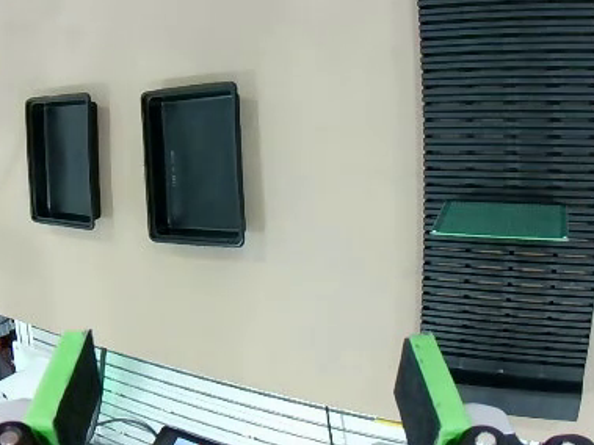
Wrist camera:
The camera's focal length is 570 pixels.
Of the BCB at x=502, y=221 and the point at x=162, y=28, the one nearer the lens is the BCB at x=502, y=221.
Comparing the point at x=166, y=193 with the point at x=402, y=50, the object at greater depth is the point at x=166, y=193.
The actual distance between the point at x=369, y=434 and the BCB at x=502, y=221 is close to 17.3 inches.
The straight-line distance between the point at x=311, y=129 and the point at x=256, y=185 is 3.8 inches.
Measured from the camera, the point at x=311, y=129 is 24.0 inches away.
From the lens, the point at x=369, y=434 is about 31.2 inches away.
